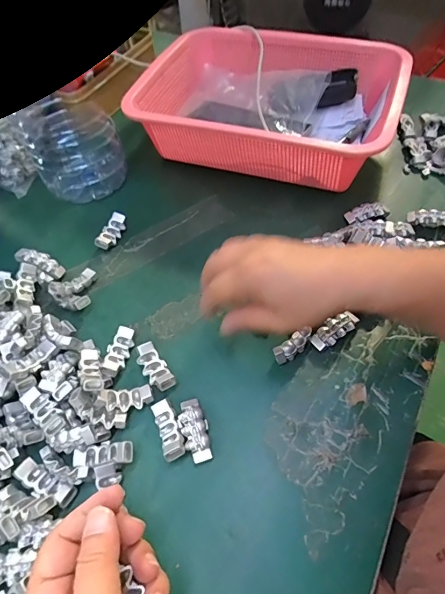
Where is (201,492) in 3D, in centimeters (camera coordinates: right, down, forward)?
(-1.5, 14.3, 28.4)

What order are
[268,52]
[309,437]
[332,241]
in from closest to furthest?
[309,437], [332,241], [268,52]

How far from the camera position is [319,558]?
0.850 ft

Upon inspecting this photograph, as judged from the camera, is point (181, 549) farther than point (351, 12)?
No

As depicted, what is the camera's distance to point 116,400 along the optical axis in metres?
0.319

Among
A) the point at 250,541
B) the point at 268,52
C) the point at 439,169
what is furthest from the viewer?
the point at 268,52

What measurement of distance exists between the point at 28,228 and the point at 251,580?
42.4 cm

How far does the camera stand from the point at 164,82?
0.497m

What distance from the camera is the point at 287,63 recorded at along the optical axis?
530 mm

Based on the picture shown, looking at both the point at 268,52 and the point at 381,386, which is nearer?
the point at 381,386

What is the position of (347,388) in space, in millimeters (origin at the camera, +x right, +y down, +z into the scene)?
(103, 76, 322)

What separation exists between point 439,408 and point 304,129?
2.809 ft

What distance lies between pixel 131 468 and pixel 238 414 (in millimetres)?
92

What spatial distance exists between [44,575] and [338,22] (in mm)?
731

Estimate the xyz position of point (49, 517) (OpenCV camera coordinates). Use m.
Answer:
(-0.122, 0.155, 0.275)

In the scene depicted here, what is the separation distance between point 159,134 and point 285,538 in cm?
41.9

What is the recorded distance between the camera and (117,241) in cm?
43.6

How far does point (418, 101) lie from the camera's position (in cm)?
58.7

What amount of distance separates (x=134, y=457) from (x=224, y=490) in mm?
74

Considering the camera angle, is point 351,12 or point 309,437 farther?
point 351,12

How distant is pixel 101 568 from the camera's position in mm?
192

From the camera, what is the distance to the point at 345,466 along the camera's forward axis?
0.949 feet

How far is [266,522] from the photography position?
27.3 centimetres
